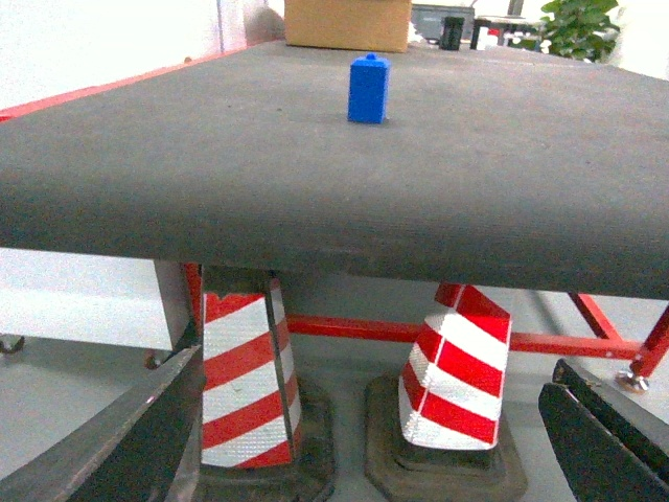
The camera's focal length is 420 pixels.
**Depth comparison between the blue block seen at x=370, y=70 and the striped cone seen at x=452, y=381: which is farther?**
The striped cone.

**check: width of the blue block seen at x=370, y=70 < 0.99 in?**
No.

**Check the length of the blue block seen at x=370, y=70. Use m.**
About 0.083 m.

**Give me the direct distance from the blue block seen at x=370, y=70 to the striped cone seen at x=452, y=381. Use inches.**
About 23.4 in.

